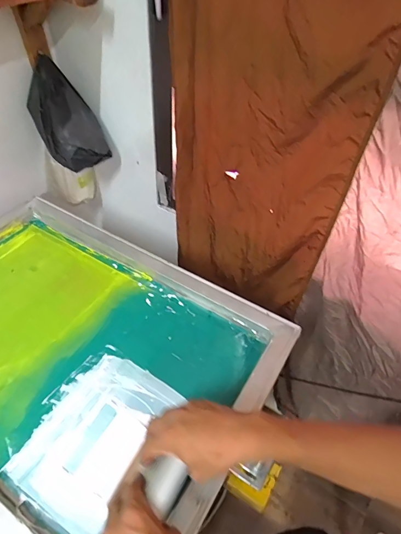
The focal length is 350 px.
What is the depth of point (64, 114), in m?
0.78
